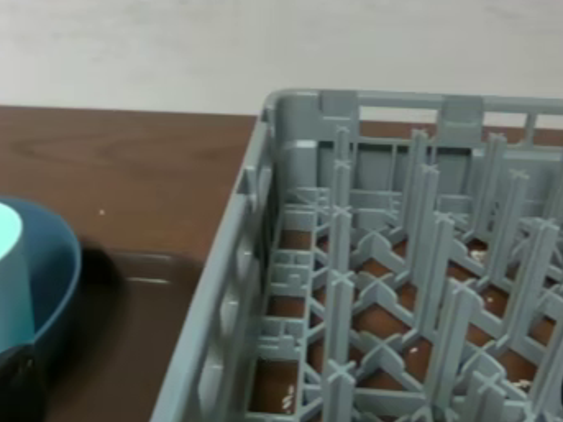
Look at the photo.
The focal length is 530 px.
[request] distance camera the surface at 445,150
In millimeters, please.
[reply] Estimated at 421 millimeters.
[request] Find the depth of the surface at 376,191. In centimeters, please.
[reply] I'd say 43.5 centimeters.
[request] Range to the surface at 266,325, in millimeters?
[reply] Its depth is about 318 millimeters.
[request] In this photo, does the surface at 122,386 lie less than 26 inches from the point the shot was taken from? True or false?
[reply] true
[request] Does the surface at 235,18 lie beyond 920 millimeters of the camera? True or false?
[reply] false
